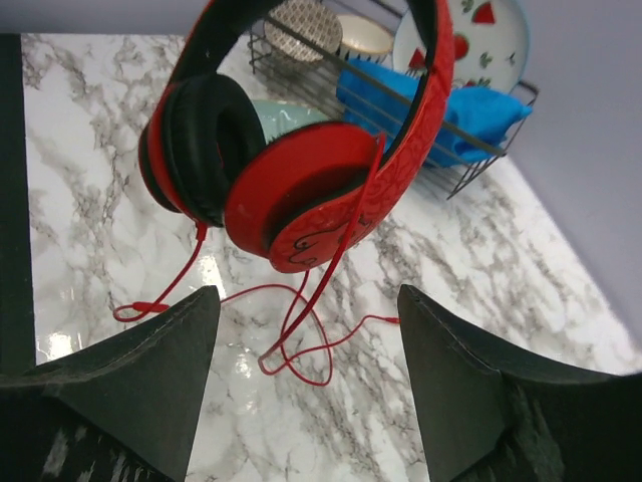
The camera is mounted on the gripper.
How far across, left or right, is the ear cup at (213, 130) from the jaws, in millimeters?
left by 51 mm
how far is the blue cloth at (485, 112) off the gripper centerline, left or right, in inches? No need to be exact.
right by 8 in
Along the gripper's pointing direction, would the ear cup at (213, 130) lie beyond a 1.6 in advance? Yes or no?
yes
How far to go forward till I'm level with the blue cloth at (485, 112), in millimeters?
363 mm
